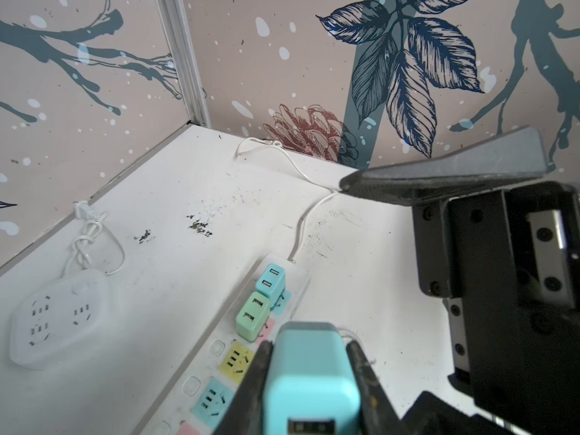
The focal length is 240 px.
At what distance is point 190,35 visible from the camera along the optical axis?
0.59 m

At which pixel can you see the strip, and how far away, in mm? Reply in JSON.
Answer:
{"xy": [202, 361], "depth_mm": 302}

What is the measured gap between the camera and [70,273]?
40.5 cm

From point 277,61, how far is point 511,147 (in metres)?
0.55

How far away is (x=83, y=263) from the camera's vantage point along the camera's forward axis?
16.27 inches

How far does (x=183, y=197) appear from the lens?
51.5 cm

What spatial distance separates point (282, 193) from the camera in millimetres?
526

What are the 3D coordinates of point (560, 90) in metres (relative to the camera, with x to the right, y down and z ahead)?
(0.469, -0.205, 0.382)

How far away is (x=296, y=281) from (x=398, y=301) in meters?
0.17

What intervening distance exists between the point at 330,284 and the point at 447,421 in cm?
28.5

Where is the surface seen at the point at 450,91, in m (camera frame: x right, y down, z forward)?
(0.312, -0.228, 0.446)

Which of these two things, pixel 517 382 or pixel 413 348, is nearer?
pixel 517 382

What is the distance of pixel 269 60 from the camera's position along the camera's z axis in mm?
545

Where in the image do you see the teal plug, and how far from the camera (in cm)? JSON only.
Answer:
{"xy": [310, 381], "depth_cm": 6.6}

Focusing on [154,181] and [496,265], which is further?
[154,181]

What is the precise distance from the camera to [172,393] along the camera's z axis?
0.28 metres

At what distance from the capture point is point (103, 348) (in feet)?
1.12

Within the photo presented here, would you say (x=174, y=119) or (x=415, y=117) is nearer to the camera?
(x=415, y=117)

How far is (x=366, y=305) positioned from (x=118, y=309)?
36.2 cm
